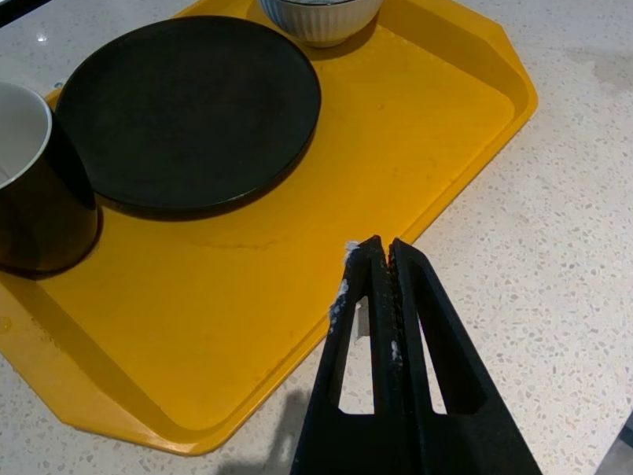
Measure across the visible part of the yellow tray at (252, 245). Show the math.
Physical size ~ 41.4 cm
Edge pixels: (15, 370), (536, 97)
Apparent size = sqrt((536 - 15)**2 + (370 - 97)**2) = 588 px
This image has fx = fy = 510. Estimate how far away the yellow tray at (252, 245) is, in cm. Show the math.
Depth = focal length * physical size / apparent size = 510 * 41.4 / 588 = 35.9 cm
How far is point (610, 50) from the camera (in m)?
0.459
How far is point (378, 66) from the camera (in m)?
0.444
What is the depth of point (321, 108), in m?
0.401
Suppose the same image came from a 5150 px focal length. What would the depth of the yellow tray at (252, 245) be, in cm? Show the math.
Depth = focal length * physical size / apparent size = 5150 * 41.4 / 588 = 362.6 cm
